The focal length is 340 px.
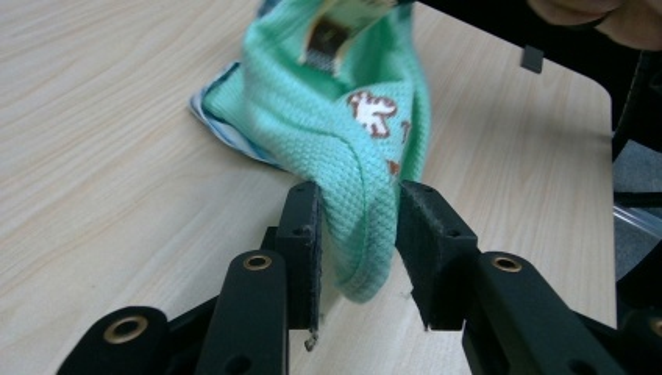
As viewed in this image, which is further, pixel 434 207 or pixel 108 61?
pixel 108 61

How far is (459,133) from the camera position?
26.2 cm

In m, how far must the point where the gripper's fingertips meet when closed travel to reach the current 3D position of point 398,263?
0.085

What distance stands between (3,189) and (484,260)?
220 millimetres

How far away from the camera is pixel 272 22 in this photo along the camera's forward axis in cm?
14.4

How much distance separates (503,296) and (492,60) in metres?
0.336

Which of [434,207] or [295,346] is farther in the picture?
[295,346]

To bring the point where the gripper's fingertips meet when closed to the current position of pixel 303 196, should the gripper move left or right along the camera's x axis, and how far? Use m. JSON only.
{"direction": "left", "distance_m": 0.017}

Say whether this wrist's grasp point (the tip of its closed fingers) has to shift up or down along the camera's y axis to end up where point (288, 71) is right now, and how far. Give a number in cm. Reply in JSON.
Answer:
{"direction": "up", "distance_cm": 5.6}

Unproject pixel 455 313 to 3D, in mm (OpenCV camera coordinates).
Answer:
(29, 29, 78)

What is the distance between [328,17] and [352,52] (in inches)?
0.71

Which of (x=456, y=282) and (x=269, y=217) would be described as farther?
(x=269, y=217)

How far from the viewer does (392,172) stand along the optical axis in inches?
4.64

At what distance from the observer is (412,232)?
93 millimetres

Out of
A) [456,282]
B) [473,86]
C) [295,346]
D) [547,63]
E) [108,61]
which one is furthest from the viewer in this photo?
[547,63]

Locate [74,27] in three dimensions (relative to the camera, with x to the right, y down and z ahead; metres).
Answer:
(-0.191, -0.119, 0.250)

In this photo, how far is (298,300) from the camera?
0.254ft

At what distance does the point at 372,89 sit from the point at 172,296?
0.128 metres

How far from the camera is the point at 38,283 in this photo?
14.7 cm

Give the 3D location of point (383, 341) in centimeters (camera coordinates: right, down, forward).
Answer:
(2.5, 7.3, 16.1)

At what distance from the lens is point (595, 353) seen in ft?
0.160

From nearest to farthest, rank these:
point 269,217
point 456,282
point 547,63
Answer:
point 456,282
point 269,217
point 547,63

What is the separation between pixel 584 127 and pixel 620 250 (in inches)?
42.58

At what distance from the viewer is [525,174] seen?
24.9 cm

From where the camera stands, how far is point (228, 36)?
0.278 metres

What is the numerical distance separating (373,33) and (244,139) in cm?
9.6

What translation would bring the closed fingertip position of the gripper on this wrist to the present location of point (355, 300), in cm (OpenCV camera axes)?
(0.0, 3.6, 1.6)
